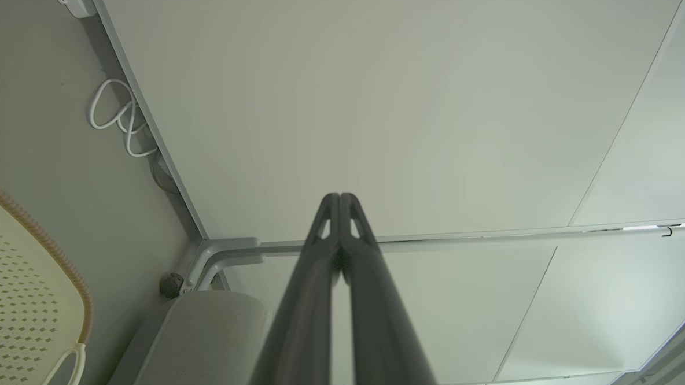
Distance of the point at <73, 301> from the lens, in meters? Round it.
Roughly 0.40 m.
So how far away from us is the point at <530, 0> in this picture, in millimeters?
Roughly 527 mm.
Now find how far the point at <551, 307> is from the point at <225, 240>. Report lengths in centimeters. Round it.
Looks like 128 cm.
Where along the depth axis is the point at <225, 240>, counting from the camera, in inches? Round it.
37 in from the camera.
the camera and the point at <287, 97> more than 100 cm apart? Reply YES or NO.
NO
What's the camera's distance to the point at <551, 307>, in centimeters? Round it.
The camera is 112 cm from the point at <551, 307>.
